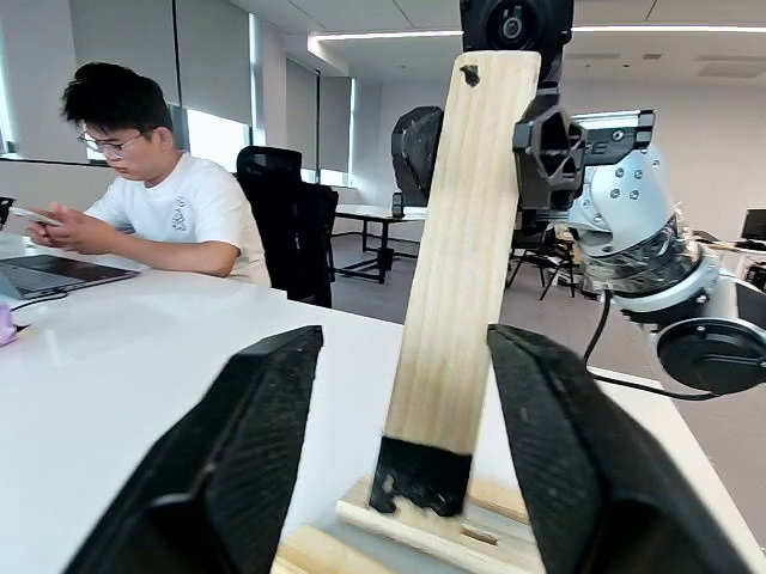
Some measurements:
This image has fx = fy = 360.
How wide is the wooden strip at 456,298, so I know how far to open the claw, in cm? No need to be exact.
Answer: roughly 3 centimeters
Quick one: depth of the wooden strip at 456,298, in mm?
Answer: roughly 124 millimeters
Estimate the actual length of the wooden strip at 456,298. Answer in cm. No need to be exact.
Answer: roughly 15 centimeters
